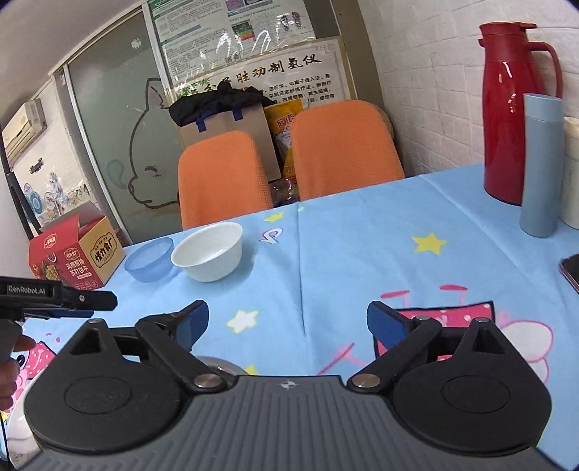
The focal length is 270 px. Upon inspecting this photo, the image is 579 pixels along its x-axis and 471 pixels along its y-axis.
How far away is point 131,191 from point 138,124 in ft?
1.443

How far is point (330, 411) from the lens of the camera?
4.6 cm

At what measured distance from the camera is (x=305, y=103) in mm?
1228

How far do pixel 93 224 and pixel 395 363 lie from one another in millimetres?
596

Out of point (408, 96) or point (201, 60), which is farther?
point (201, 60)

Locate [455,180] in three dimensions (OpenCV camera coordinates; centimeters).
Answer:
(31.4, -10.4, 43.5)

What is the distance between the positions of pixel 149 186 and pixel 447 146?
1.564 meters

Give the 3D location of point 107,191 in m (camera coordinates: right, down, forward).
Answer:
(-1.222, -0.301, 1.507)

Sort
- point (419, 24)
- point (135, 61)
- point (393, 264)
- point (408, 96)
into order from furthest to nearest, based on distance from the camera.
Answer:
point (135, 61) → point (408, 96) → point (419, 24) → point (393, 264)

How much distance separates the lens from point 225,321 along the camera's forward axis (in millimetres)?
293

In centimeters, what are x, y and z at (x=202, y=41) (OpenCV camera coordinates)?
(-43.9, -98.4, 106.2)

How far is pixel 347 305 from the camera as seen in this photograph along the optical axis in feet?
0.882

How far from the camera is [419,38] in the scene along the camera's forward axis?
59.9 cm

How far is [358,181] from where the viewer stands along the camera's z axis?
89.4 cm

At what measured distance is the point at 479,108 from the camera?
1.548 feet

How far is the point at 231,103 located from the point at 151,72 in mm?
617

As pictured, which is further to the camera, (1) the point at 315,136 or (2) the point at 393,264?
(1) the point at 315,136

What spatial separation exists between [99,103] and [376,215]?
1.741 m

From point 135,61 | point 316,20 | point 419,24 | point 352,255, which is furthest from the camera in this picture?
point 135,61

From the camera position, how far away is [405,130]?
1.020m

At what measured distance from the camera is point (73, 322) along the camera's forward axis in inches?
14.02

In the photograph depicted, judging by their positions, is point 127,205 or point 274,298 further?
point 127,205

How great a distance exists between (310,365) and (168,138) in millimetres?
1496
